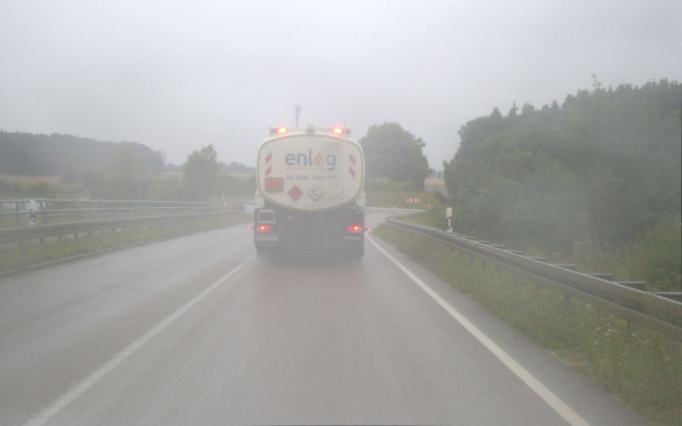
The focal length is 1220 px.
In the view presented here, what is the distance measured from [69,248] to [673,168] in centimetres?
1632

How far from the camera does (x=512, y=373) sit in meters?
10.5

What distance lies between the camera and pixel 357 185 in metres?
26.4

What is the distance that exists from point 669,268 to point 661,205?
13136 mm

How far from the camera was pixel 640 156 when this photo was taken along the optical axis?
107 feet

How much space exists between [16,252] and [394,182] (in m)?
8.07

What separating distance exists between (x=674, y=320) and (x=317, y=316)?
17.4m

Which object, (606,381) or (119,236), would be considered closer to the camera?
(606,381)

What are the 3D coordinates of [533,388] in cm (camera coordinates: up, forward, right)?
(-142, 964, 154)

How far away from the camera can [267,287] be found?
26.2 m

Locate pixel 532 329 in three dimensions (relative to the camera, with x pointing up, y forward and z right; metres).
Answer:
(-1.36, 13.83, 2.20)

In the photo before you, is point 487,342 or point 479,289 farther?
point 479,289

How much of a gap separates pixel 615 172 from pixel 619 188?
45.2 inches

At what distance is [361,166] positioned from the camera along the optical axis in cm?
2641

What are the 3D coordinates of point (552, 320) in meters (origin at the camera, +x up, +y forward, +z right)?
(-1.28, 13.96, 2.45)

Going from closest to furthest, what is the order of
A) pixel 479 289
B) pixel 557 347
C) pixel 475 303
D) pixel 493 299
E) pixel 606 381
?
pixel 606 381, pixel 557 347, pixel 493 299, pixel 475 303, pixel 479 289

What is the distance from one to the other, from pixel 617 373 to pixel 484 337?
11.3 feet

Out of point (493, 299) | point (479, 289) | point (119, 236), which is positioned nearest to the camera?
point (493, 299)

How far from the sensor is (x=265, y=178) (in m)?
26.2

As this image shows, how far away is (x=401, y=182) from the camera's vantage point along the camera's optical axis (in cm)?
2625

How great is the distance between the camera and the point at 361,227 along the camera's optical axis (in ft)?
86.1

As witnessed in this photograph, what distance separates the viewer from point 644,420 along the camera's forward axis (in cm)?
853
